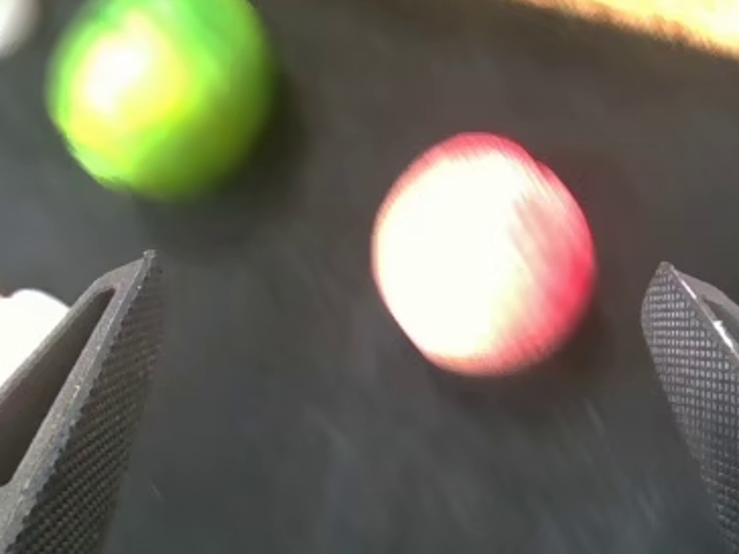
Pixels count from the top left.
<question>Check: the spot at pixel (474, 329) nearer than 15 cm to camera?</question>
<answer>No.</answer>
<question>Between the spot at pixel (130, 331) and the spot at pixel (11, 283), which is nearer the lens?</question>
<answer>The spot at pixel (130, 331).</answer>
<question>Distance between the spot at pixel (11, 283) and the spot at pixel (130, 331) please</question>
<answer>~18.8 cm.</answer>
